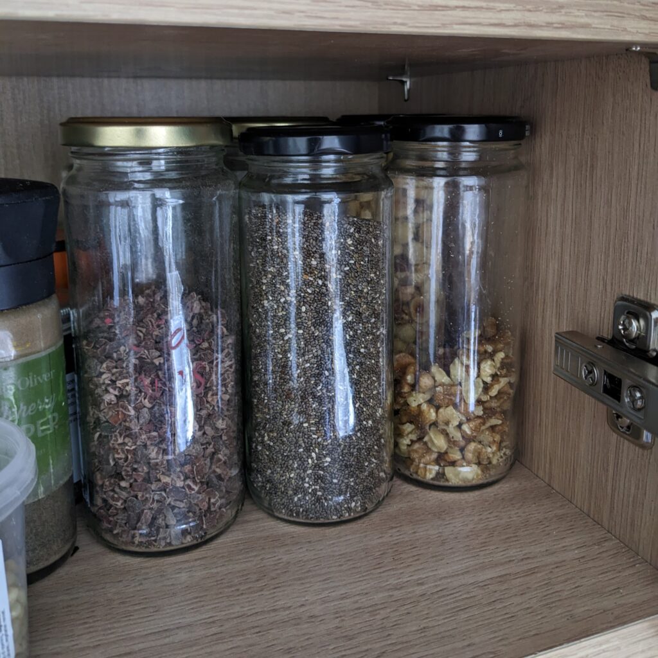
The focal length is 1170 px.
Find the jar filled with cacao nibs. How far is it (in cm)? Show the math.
Position in the image: (157, 329)
Edges: (144, 121), (167, 549)
Apparent span = sqrt((167 - 144)^2 + (549 - 121)^2) = 429 px
Actual span: about 17.6 cm
Depth = focal length * actual span / apparent span = 1170 * 17.6 / 429 = 48.0 cm
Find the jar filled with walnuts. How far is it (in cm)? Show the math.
Position in the image: (455, 294)
Edges: (453, 486), (458, 117)
Apparent span = sqrt((458 - 453)^2 + (486 - 117)^2) = 369 px
Actual span: about 16.9 cm
Depth = focal length * actual span / apparent span = 1170 * 16.9 / 369 = 53.6 cm
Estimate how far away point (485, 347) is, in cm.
53.9
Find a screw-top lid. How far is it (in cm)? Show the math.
Position in the image: (145, 132)
Edges: (61, 132), (229, 131)
Apparent span = sqrt((229 - 61)^2 + (132 - 131)^2) = 168 px
Actual span: about 6.5 cm
Depth = focal length * actual span / apparent span = 1170 * 6.5 / 168 = 45.3 cm
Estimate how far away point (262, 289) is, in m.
0.496
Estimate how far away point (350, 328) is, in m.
0.497
